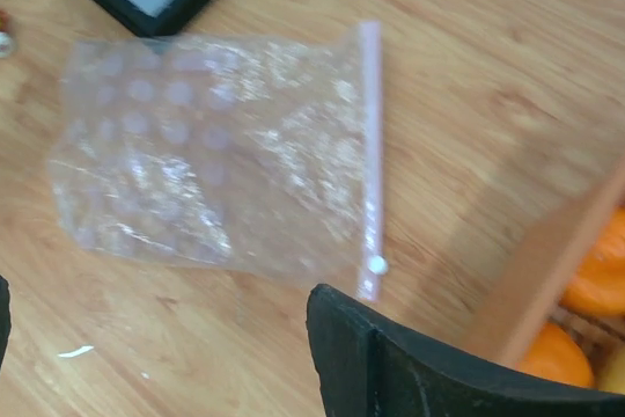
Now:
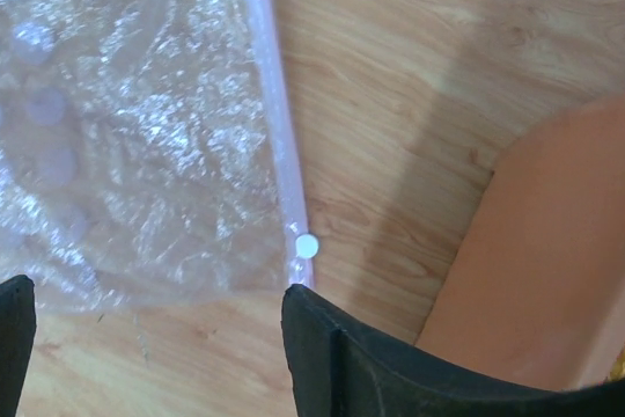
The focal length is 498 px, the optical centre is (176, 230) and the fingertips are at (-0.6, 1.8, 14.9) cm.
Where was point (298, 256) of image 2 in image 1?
[369, 270]
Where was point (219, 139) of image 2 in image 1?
[327, 177]
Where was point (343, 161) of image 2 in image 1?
[411, 215]
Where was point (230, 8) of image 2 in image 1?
[352, 99]
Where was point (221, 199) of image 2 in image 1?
[319, 219]
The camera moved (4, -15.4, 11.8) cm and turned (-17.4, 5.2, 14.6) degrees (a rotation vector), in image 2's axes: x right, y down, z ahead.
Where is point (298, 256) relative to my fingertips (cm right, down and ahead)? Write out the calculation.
Match in image 1: (369, 270)
Lens distortion: small
Corrected for the turn = (369, 270) rotated by (17.4, -5.2, -14.6) degrees = (309, 74)
Disparity in y = 74 − 256 = -182 px
Pixels from centre = 74 − 230 = -156 px
Depth = (focal length × move down − pixels from centre × move ahead) ÷ disparity = (498 × (-15.4) − (-156) × 11.8) ÷ (-182) = (-7669.2 − (-1840.8)) ÷ (-182) = -5828.4 ÷ (-182) = 32.0 cm
Right of the camera = (x − centre x) × depth ÷ focal length = (298 − 176) × 32.0 ÷ 498 = 7.8 cm
Down from the camera = (y − centre y) × depth ÷ focal length = (256 − 230) × 32.0 ÷ 498 = 1.7 cm
Offset = (right, down, depth) − fingertips = (7.8, 1.7, 32.0) − (-0.6, 1.8, 14.9) = (8.4, -0.1, 17.1) cm
If I closed now, would that point be between the fingertips? no
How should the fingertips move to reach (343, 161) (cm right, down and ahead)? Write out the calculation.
Match in image 1: (411, 215)
Lens distortion: small
Corrected for the turn = (411, 215) rotated by (17.4, -5.2, -14.6) degrees = (342, 5)
Disparity in y = 5 − 161 = -156 px
Pixels from centre = 5 − 230 = -225 px
Depth = (focal length × move down − pixels from centre × move ahead) ÷ disparity = (498 × (-15.4) − (-225) × 11.8) ÷ (-156) = (-7669.2 − (-2655)) ÷ (-156) = -5014.2 ÷ (-156) = 32.1 cm
Right of the camera = (x − centre x) × depth ÷ focal length = (343 − 176) × 32.1 ÷ 498 = 10.8 cm
Down from the camera = (y − centre y) × depth ÷ focal length = (161 − 230) × 32.1 ÷ 498 = -4.4 cm
Offset = (right, down, depth) − fingertips = (10.8, -4.4, 32.1) − (-0.6, 1.8, 14.9) = (11.4, -6.2, 17.2) cm
If I closed now, would that point be between the fingertips? no
